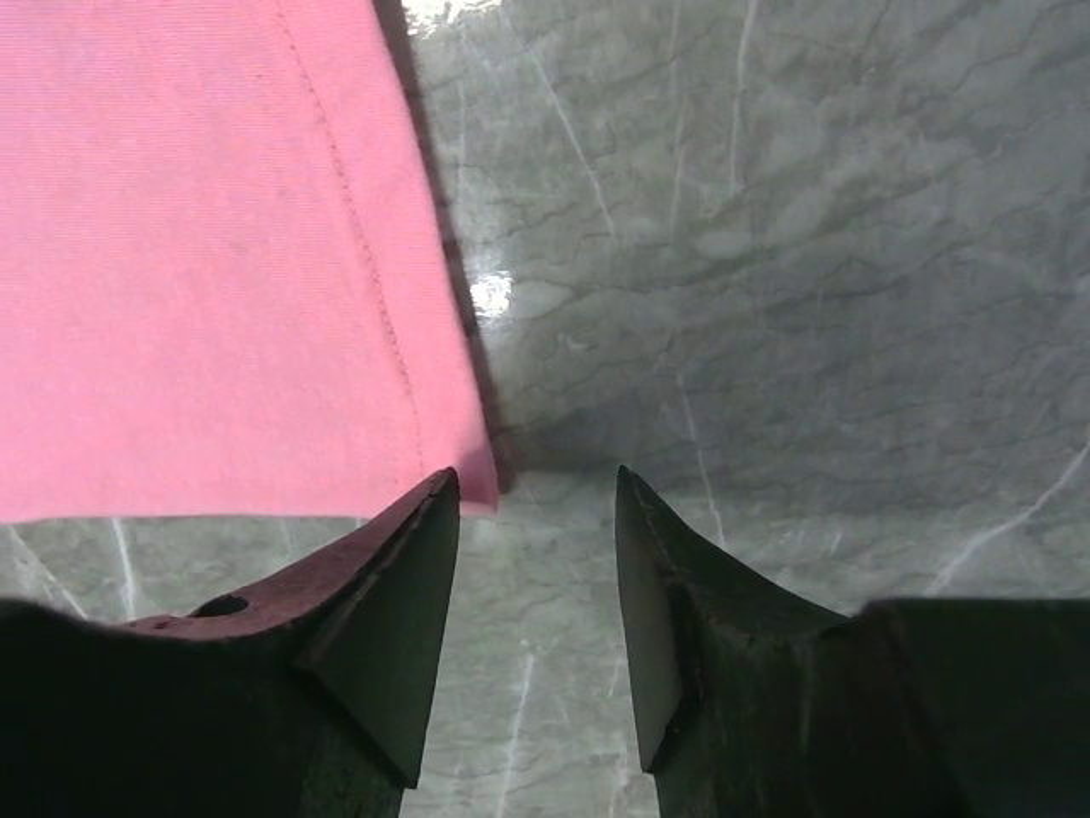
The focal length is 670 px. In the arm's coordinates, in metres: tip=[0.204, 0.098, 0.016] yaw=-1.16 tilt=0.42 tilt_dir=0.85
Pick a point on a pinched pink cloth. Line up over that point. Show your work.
Pinched pink cloth: pixel (232, 339)
Going straight down, the gripper lands at: (543, 466)
Gap right in the image ≈ -0.073 m
Gap up in the image ≈ 0.027 m
Image right, in the arm's axes = (cos(yaw), sin(yaw)) = (cos(-1.16), sin(-1.16)) = (0.399, -0.917)
Image up, in the arm's axes = (-sin(yaw), cos(yaw)) = (0.917, 0.399)
Move = gap right × image right + gap up × image up = -0.073 × (0.399, -0.917) + 0.027 × (0.917, 0.399) = (-0.004, 0.078) m
New position = tip + move = (0.204, 0.098) + (-0.004, 0.078) = (0.200, 0.176) m
Length of the move = √((-0.004)² + 0.078²) = 0.078 m
Lined up before the move (within 0.02 m)? 0.078 ≥ 0.02, so no
